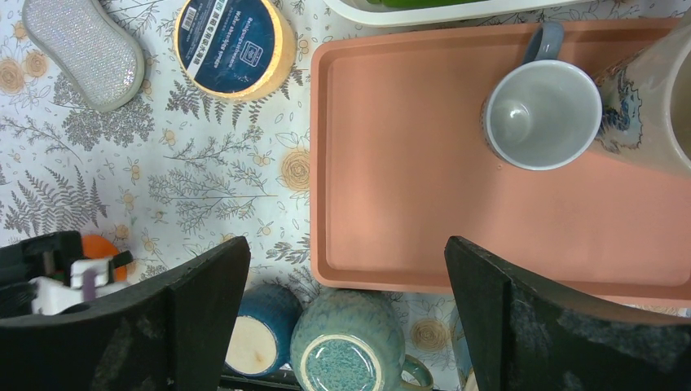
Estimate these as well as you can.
To push the pink tray at (586, 221) off the nearer of the photo's left and right edges, which side of it do I poke, right or left? Answer: Left.
The pink tray at (586, 221) sits toward which compass direction, west or east, if this photo was taken with the camera level and looking north? Answer: East.
